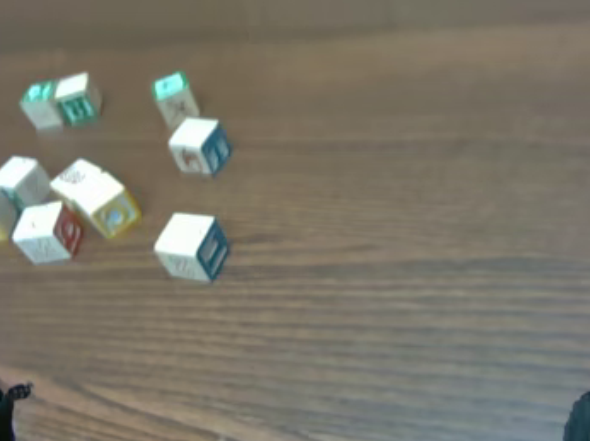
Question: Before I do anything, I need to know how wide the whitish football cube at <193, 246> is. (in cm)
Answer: about 4 centimeters

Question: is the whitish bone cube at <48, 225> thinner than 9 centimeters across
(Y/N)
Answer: Y

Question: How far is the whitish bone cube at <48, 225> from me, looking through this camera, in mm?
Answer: about 375 millimeters

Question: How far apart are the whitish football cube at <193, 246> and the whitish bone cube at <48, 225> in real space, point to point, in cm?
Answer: about 12 centimeters

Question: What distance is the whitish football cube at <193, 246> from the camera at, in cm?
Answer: about 33 centimeters

